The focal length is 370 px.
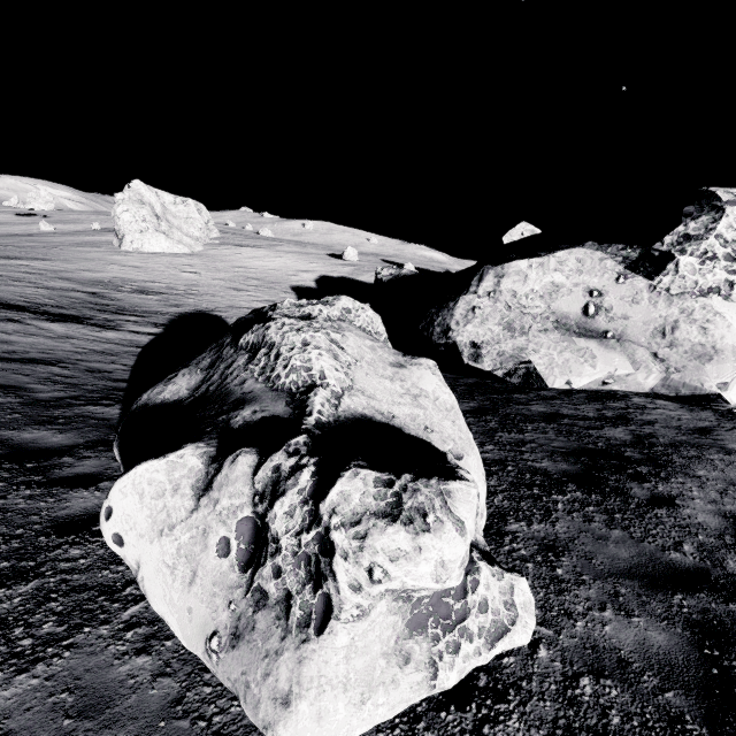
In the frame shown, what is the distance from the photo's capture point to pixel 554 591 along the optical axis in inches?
159

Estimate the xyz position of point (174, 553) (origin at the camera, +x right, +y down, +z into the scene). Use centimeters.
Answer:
(-150, 143, 284)

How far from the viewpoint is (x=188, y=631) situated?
267 centimetres

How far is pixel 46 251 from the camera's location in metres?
33.5

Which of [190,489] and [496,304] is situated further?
[496,304]

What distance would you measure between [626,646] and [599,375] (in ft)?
34.6

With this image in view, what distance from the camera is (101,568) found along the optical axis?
3.52 metres

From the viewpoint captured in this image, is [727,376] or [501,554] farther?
[727,376]

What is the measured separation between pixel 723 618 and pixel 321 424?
4.82 metres

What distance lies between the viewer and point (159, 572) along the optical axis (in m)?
2.86

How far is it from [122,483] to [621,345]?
1428 cm

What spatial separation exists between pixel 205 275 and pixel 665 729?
37.1 m

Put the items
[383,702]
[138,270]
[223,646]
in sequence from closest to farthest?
[383,702], [223,646], [138,270]

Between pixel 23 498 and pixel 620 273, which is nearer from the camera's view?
pixel 23 498

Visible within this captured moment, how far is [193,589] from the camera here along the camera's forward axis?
2713 mm

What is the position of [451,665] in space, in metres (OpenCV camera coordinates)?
(0.54, 1.93, 2.39)

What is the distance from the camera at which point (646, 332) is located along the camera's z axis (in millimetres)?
12086

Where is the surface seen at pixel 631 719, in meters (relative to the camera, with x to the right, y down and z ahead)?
(2.02, 2.69, 2.82)

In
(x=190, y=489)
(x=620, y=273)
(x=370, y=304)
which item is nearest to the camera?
(x=190, y=489)

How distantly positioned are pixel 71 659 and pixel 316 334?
3.54 m

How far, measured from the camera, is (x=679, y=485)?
23.6ft

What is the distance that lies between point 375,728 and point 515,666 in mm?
1346

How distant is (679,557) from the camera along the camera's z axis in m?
4.96
